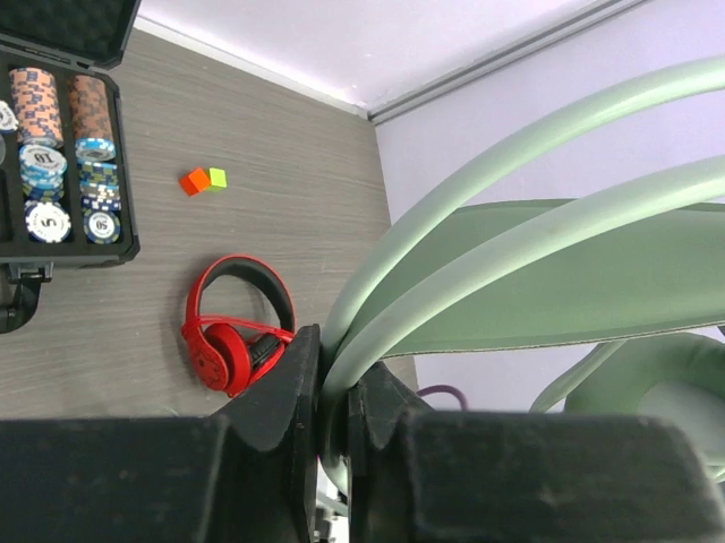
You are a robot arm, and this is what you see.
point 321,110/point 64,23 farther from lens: Point 321,110.
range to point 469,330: 11.4 centimetres.
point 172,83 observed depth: 65.5 centimetres.
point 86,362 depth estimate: 49.3 centimetres.
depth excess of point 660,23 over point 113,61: 27.6 centimetres.
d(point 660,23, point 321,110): 57.3 centimetres.
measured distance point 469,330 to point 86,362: 49.8 centimetres.
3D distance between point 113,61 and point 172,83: 13.9 centimetres.
